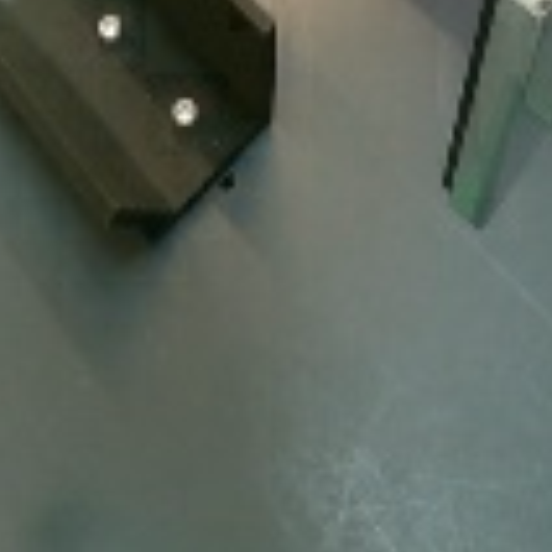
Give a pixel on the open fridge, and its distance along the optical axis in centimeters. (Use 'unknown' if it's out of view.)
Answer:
unknown
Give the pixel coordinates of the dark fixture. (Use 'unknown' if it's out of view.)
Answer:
(132, 70)
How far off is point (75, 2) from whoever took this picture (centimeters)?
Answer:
It's 37.0 centimeters away.
